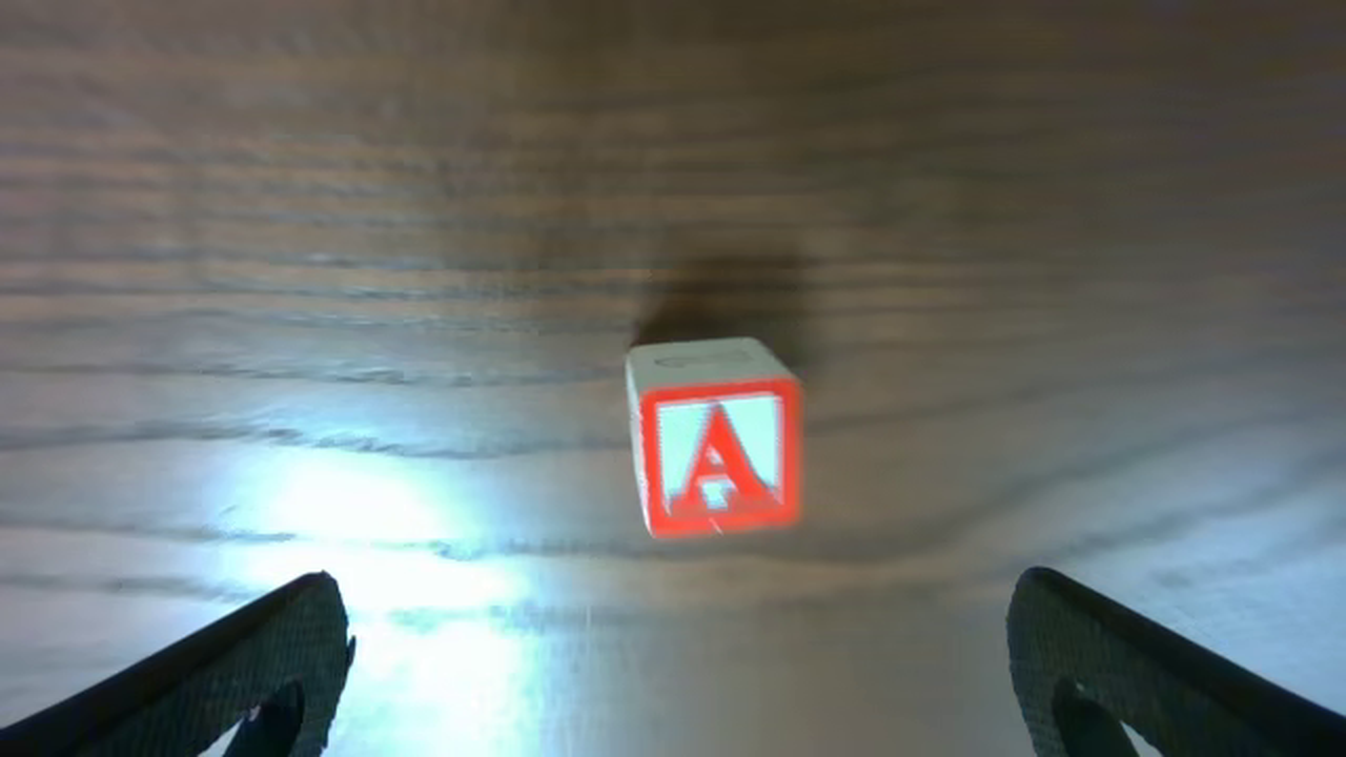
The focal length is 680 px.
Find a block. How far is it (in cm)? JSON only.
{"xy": [711, 390], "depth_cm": 12.5}
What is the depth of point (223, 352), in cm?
14.1
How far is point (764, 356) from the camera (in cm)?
13.9
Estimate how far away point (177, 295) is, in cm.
13.6
